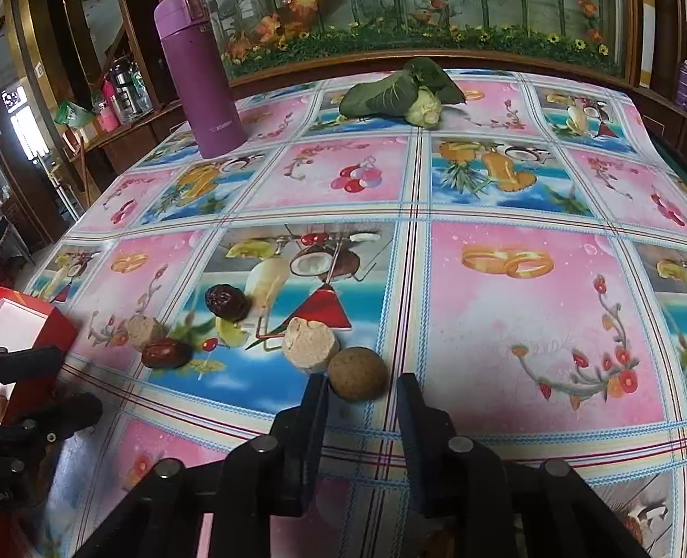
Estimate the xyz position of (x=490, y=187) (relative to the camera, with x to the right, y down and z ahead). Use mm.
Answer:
(108, -70, 216)

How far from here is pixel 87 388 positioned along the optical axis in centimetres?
15.4

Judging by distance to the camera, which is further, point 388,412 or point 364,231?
point 364,231

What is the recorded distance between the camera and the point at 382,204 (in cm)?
21.8

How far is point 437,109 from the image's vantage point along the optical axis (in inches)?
11.34

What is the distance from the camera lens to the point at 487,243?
6.90 inches

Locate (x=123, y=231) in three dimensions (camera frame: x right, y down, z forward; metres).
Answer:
(-0.239, -0.055, 0.289)

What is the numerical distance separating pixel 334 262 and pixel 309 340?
6.2 centimetres

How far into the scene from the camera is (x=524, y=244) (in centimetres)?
17.0

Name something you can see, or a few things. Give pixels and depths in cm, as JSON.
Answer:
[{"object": "brown round fruit", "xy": [357, 375], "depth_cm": 11.6}]

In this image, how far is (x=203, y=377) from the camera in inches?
5.82

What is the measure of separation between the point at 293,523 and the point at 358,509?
0.085 ft

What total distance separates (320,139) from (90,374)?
12.12 inches

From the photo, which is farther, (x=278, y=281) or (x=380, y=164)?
(x=380, y=164)

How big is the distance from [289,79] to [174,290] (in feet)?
3.84

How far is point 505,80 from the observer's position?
1.109 feet

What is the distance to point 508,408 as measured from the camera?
0.11 metres

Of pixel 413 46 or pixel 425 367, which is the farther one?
pixel 413 46
